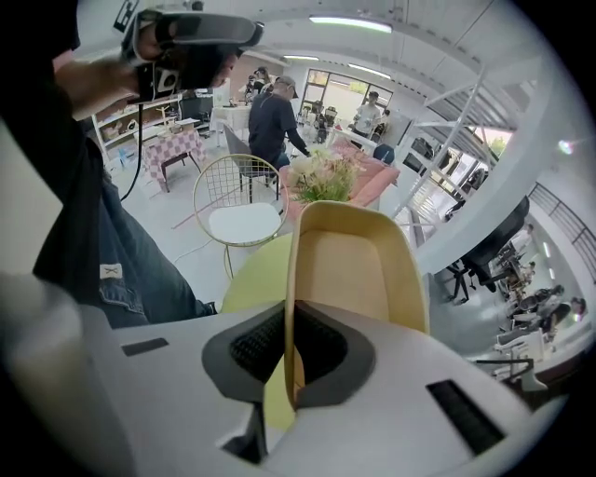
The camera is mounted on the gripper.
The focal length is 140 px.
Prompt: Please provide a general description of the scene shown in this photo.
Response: The photo shows a bright, busy indoor workspace with white walls and several people, seen through a wide-angle lens. In the foreground, a gripper holds a tan, open container above a yellowish-green surface. Behind it are a chair with a gold wire back, a bunch of pale flowers and a pink sofa.

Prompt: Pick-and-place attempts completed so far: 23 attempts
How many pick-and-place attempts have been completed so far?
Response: 23 attempts

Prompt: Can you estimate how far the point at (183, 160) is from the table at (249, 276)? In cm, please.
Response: roughly 279 centimeters

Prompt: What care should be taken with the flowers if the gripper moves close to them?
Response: Avoid knocking or crushing the blooms.

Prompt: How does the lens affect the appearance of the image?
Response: The wide-angle lens curves the scene strongly and leaves the corners dark.

